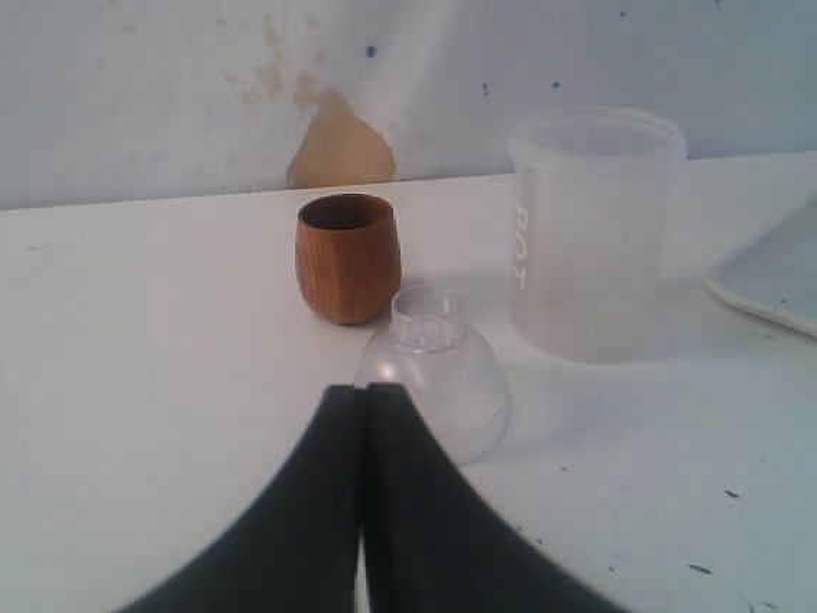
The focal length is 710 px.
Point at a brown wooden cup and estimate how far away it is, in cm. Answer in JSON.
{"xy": [349, 272], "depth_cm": 47.3}
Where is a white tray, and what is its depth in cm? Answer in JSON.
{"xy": [767, 279], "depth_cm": 51.5}
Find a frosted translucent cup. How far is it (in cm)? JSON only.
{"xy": [596, 168], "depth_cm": 38.8}
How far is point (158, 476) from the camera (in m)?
0.372
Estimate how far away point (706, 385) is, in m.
0.419
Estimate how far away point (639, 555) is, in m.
0.318
